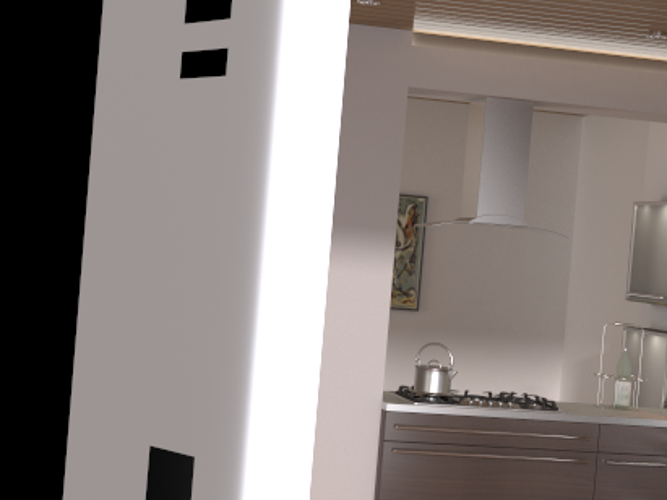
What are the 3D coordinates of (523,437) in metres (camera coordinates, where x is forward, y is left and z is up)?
(7.06, -0.93, -0.92)

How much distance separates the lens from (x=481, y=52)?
23.2 ft

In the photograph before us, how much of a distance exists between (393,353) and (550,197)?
1588 mm

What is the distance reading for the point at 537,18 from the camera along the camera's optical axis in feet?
20.8

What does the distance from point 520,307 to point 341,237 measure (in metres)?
3.61

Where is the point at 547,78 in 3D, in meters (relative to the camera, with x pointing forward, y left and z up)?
(7.13, -1.05, 0.84)

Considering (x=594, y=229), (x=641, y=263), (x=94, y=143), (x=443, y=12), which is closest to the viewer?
(x=94, y=143)

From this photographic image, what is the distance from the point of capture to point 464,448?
6.99m

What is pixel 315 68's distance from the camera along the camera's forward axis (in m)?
3.35

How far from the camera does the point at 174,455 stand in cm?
327

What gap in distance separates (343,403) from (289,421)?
359cm

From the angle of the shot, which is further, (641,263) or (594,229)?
(594,229)

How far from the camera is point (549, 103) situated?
7193 millimetres

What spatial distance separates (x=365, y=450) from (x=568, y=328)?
144 inches

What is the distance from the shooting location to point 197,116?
3.26m

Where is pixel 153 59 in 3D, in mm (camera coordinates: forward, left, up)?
(3235, 406, 430)

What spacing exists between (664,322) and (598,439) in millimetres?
1603

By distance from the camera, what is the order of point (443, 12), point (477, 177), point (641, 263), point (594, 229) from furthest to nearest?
point (594, 229) → point (641, 263) → point (477, 177) → point (443, 12)

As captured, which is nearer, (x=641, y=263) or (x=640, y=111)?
(x=640, y=111)

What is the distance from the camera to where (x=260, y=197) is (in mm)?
3301

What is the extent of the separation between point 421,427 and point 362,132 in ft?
4.73

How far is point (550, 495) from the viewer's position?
710 cm

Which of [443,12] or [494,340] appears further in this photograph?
[494,340]
